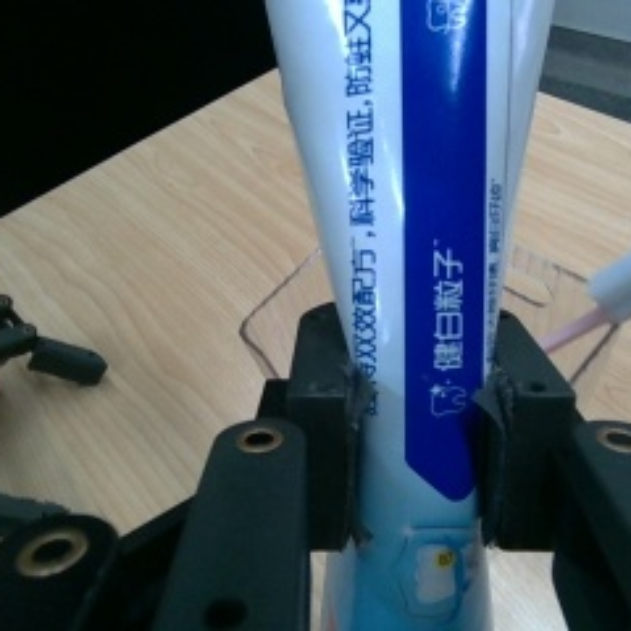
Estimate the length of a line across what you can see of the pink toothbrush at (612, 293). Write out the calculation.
True span ≈ 1.7 cm
Opposite edges: (600, 272), (627, 319)
Apparent span = √((627 - 600)² + (319 - 272)²) = 54 px
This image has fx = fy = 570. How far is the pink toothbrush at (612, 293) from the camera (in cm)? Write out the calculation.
Distance from the camera = focal length × true span / apparent span = 570 × 1.7 / 54 = 17.9 cm
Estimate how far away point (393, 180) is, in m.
0.071
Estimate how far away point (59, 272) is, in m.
0.424
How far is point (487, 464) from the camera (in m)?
0.081
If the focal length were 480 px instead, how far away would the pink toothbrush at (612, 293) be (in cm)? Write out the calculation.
Distance from the camera = focal length × true span / apparent span = 480 × 1.7 / 54 = 15.1 cm
